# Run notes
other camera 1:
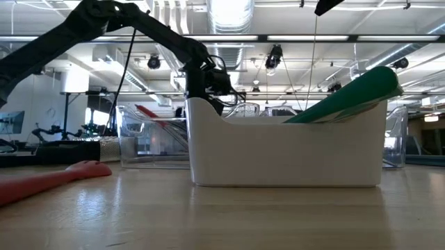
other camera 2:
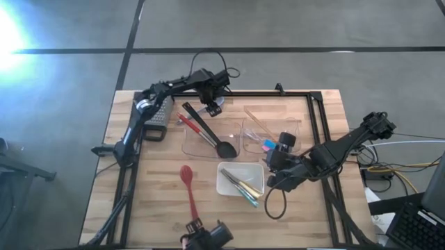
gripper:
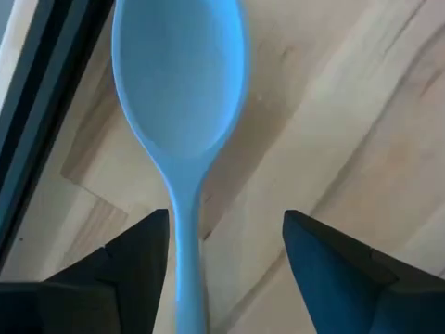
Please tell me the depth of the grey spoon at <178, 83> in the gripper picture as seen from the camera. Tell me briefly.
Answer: 5.0 inches or so.
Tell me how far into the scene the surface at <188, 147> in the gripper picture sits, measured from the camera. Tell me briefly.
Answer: Roughly 5.3 inches from the viewpoint.
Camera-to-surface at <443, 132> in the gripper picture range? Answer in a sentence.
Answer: I'd estimate 5.7 inches.
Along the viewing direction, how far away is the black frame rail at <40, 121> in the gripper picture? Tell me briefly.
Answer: Depth: 5.3 inches.
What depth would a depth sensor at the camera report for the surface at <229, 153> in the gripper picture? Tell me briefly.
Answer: Approximately 5.9 inches.
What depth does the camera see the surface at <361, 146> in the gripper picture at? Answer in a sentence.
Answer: It's 5.8 inches away.
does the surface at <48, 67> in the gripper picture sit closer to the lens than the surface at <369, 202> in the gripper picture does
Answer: Yes
